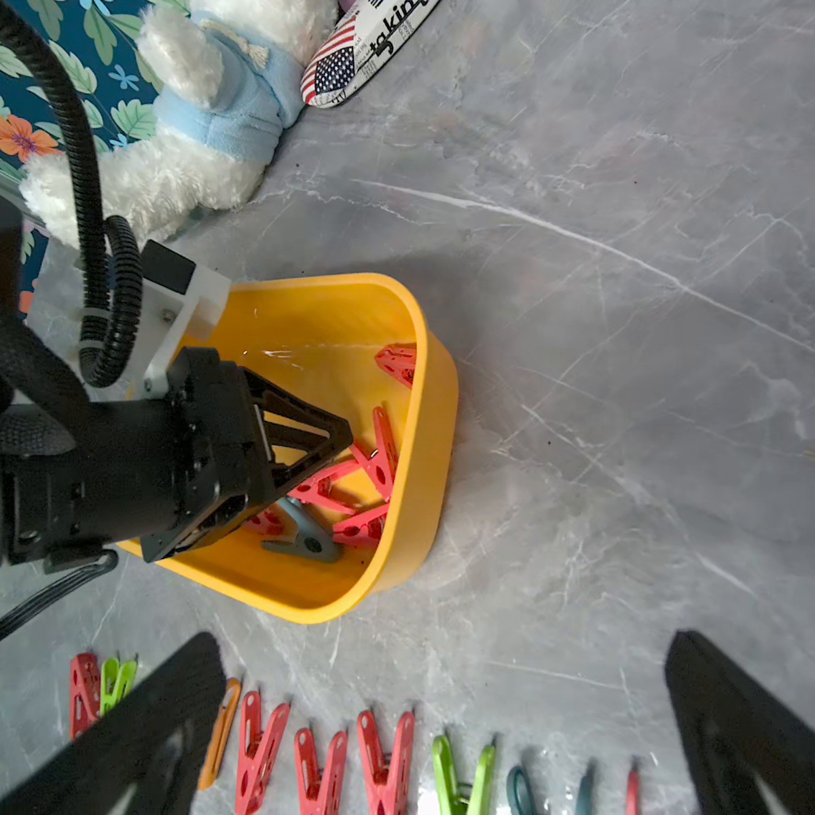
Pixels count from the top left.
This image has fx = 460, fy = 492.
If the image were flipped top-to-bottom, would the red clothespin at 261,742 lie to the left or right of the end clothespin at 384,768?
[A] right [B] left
B
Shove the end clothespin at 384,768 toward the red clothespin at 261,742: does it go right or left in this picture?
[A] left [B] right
A
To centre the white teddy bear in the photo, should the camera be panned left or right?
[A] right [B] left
B
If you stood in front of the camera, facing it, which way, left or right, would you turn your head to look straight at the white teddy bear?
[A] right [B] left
A
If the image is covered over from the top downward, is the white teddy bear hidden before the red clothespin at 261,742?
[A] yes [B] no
A
